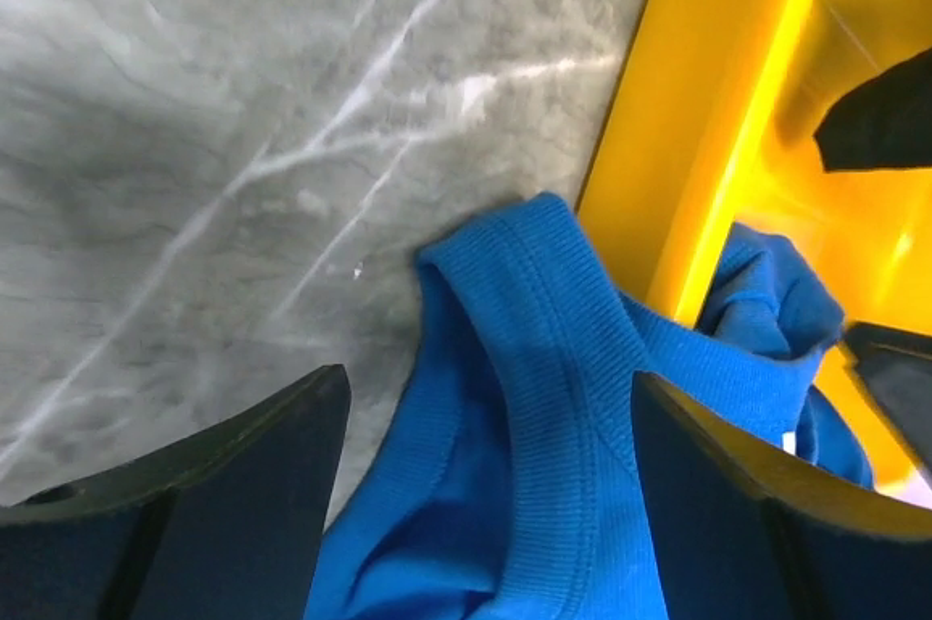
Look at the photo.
- the yellow tray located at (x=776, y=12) horizontal side vs hand: right
- jaw tips to the yellow tray forward along the tool axis (centimetres): 8
